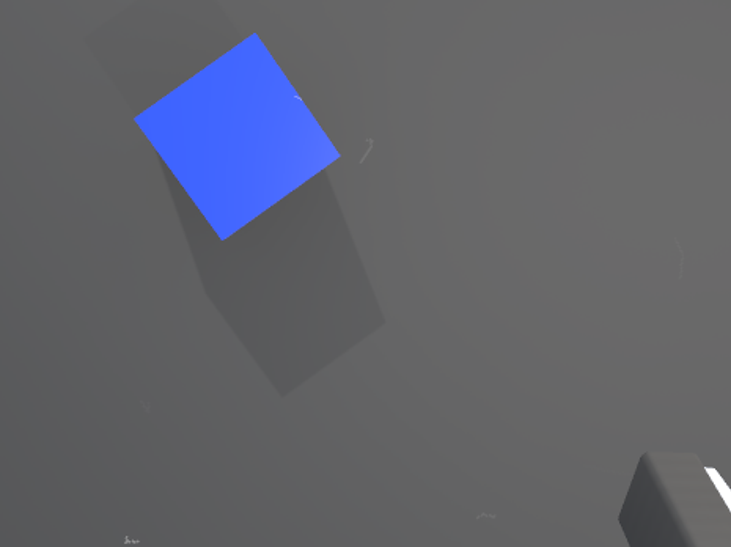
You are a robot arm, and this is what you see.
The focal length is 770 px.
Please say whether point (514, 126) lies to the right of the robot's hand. yes
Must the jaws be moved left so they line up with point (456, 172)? no
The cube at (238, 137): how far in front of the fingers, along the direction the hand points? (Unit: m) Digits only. 0.113
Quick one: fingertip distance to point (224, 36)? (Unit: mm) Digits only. 159
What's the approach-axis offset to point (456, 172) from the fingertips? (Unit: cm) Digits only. 14.6
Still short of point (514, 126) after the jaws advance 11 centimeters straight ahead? yes
